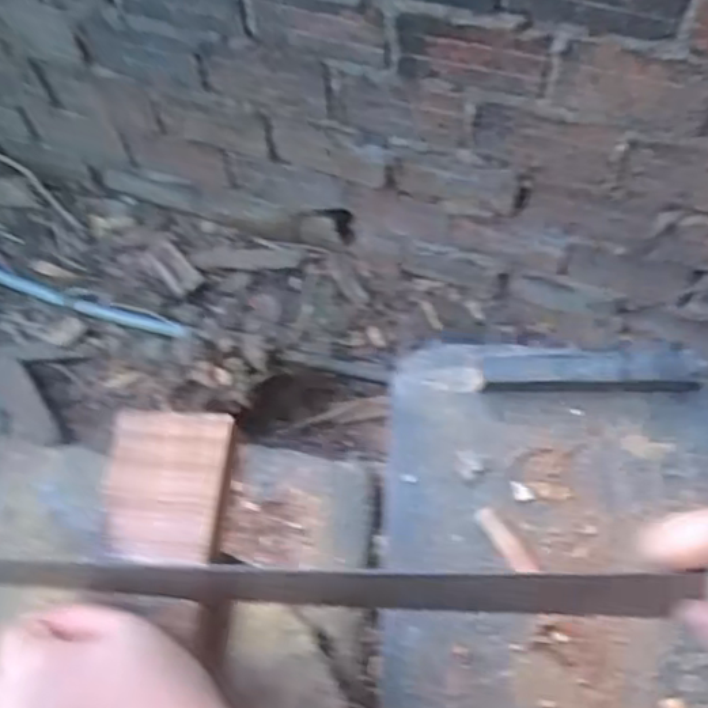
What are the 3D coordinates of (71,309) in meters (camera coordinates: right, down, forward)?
(-0.475, -0.075, 1.423)

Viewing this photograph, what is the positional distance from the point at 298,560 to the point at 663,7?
2.049 ft

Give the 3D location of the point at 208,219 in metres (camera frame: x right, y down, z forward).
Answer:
(-0.253, -0.234, 1.472)

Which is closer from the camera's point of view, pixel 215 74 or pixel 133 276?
pixel 215 74

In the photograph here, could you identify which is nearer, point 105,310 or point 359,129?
point 359,129

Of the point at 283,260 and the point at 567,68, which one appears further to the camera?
the point at 283,260

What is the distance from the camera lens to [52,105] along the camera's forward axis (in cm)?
134.1

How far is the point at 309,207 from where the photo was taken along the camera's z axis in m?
1.33

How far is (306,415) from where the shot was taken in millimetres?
1303

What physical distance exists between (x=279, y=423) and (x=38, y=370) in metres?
0.41

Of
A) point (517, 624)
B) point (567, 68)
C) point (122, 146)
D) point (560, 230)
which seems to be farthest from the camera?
point (122, 146)

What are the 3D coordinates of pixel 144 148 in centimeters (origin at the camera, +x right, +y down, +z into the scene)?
(-33.3, -32.6, 134.9)

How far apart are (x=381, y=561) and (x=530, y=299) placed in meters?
0.81

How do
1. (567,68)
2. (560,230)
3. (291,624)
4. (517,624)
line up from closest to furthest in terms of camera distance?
(291,624) → (517,624) → (567,68) → (560,230)

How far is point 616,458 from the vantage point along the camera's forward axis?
23.64 inches

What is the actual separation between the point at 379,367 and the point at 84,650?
101.1 centimetres

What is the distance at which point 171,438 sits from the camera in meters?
0.41

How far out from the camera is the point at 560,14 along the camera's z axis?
33.90 inches

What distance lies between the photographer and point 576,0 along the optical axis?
842 mm

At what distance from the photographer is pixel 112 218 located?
149.3 cm

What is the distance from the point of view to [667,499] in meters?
0.59

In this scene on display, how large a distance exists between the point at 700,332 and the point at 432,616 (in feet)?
2.88

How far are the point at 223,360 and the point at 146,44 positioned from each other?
1.446 feet
